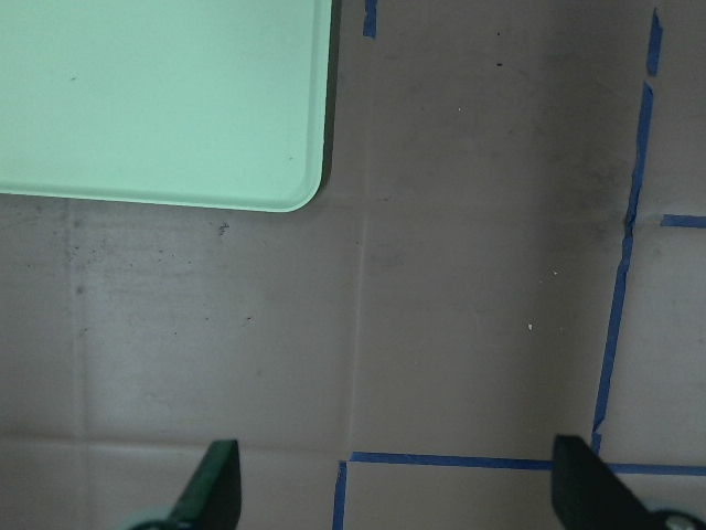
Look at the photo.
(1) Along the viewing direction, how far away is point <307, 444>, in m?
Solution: Its depth is about 0.477 m.
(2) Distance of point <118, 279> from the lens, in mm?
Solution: 448 mm, roughly.
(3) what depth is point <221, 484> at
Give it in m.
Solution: Close to 0.126 m.
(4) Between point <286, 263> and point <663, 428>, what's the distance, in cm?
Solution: Close to 38.4 cm.
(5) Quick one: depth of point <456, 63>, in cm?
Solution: That's 42.1 cm.
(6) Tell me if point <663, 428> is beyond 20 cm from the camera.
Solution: yes
